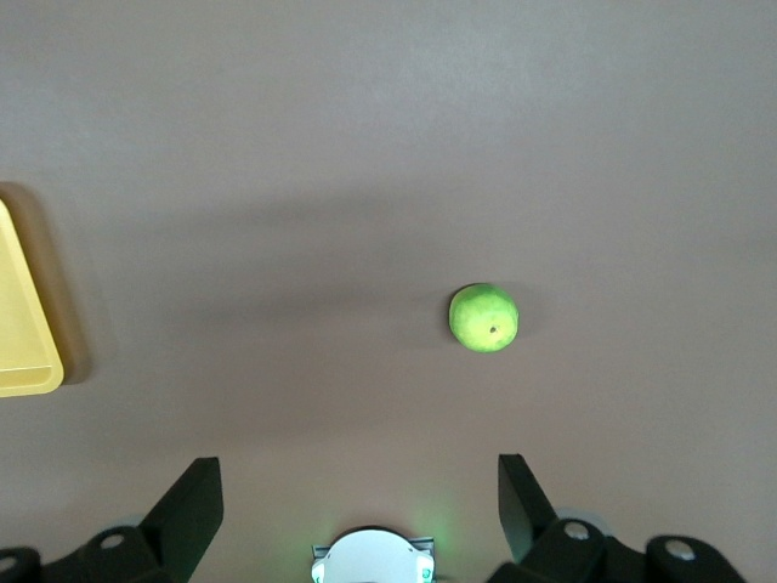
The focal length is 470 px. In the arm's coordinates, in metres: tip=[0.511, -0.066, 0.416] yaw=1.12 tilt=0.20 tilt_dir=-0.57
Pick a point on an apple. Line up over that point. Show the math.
Apple: at (483, 312)
Going straight down, the gripper lands at: (386, 236)
Error right in the image ≈ 0.109 m
Error up in the image ≈ -0.076 m
Image right, in the arm's axes = (cos(yaw), sin(yaw)) = (cos(1.12), sin(1.12)) = (0.436, 0.900)
Image up, in the arm's axes = (-sin(yaw), cos(yaw)) = (-0.900, 0.436)
Move = error right × image right + error up × image up = 0.109 × (0.436, 0.900) + (-0.076) × (-0.900, 0.436) = (0.116, 0.065) m
Target = tip + move = (0.511, -0.066) + (0.116, 0.065) = (0.627, -0.001) m
Distance to move = √(0.116² + 0.065²) = 0.133 m
Lined up already (within 0.02 m)? 0.133 ≥ 0.02, so no
